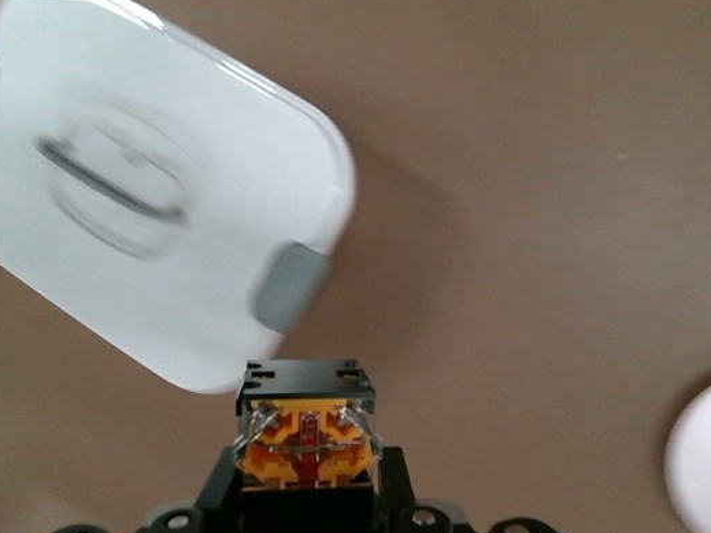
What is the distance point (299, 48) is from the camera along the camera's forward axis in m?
0.526

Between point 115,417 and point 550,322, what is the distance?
0.483 meters

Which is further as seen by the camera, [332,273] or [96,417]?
[96,417]

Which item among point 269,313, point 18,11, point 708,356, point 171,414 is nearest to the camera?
point 269,313

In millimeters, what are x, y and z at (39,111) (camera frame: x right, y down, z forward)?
(-250, -122, 415)

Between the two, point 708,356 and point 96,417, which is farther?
point 96,417

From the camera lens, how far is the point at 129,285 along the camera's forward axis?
0.411 metres

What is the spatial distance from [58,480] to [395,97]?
0.585 meters

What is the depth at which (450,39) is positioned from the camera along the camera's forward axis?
1.629 feet

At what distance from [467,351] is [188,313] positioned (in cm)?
26.4

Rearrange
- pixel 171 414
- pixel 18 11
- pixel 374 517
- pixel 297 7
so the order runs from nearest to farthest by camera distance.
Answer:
pixel 374 517 < pixel 18 11 < pixel 297 7 < pixel 171 414

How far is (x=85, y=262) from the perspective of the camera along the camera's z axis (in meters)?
0.418

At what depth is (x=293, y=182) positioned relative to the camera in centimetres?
37.5

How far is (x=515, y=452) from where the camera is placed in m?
0.507

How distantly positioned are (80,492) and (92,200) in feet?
1.309

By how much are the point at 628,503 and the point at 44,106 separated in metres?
0.612

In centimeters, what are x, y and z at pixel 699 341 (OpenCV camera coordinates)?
(30.4, 6.7, 46.8)

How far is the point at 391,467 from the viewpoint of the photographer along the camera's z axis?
0.461 ft

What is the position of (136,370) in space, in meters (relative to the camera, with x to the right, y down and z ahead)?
(-0.247, 0.117, 0.587)

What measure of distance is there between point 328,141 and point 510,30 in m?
0.235

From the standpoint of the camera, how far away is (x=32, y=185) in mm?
423

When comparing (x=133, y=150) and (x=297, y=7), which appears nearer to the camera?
(x=133, y=150)

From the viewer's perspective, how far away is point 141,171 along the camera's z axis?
401 millimetres
